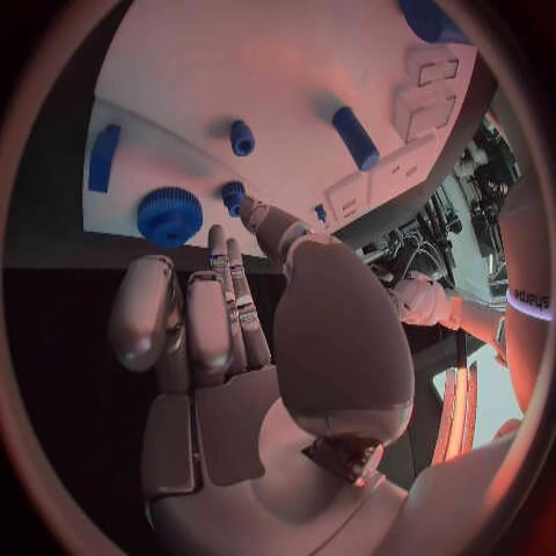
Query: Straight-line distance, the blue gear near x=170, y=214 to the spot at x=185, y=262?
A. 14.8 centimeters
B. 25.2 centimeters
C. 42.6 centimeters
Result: A
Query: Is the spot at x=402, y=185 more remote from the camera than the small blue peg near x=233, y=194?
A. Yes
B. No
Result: A
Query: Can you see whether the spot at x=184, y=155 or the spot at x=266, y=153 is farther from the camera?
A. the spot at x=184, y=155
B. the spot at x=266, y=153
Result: B
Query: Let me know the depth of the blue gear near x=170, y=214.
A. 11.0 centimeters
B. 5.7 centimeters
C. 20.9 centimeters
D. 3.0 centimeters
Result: A
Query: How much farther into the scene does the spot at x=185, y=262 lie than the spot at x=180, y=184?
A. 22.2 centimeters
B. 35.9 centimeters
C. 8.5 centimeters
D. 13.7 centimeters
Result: D
